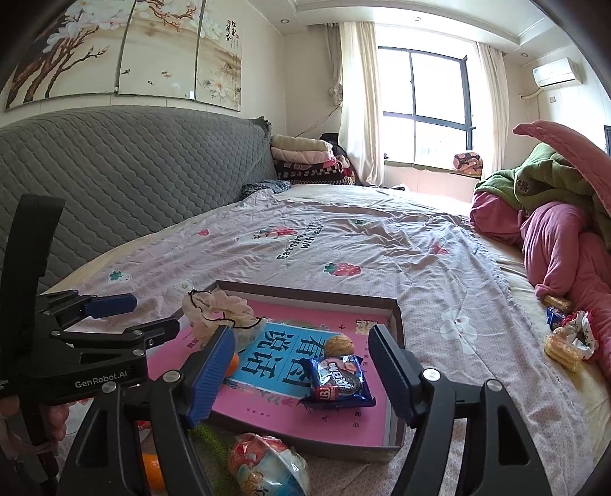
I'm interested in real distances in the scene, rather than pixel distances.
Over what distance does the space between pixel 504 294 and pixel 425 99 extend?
11.721 ft

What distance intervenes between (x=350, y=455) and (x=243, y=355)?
0.575 feet

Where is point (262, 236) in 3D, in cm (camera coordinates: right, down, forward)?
(-11.5, -8.8, 65.8)

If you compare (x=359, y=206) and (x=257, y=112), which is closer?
(x=359, y=206)

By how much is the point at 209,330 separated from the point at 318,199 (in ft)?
3.430

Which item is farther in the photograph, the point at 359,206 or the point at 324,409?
the point at 359,206

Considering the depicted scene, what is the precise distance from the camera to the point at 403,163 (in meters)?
2.447

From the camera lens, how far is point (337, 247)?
1.900 feet

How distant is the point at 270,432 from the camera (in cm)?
14.9

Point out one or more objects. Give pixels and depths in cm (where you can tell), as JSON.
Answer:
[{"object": "shallow grey tray", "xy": [395, 332]}, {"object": "walnut", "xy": [338, 345], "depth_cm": 24.6}, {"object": "cream hair scrunchie", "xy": [214, 311], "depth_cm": 27.8}, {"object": "blue Oreo packet", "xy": [338, 382], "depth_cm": 19.7}, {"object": "red wrapped snack", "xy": [267, 466], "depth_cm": 11.1}]

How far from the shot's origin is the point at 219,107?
1.378 meters

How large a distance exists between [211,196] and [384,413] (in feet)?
3.985

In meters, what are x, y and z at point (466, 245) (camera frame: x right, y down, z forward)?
(0.451, -0.060, 0.533)

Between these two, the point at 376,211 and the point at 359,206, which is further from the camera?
the point at 359,206

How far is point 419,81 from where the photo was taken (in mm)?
2324

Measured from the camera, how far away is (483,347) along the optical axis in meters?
0.246

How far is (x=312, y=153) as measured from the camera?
178.7cm

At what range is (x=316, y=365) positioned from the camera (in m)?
0.218
